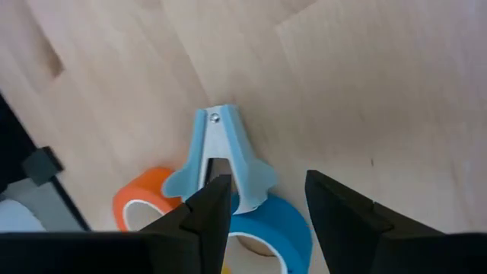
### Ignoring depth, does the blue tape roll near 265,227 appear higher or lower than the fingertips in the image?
lower

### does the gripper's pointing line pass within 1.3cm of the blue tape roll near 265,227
no

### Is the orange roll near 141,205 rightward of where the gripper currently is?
no

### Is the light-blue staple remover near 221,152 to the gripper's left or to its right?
left

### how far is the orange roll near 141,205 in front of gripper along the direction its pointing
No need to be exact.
4cm

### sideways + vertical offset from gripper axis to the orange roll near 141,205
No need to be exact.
left 8cm and down 4cm

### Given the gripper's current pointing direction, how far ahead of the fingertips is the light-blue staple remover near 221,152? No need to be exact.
2cm

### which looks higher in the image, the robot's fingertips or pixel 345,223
the robot's fingertips

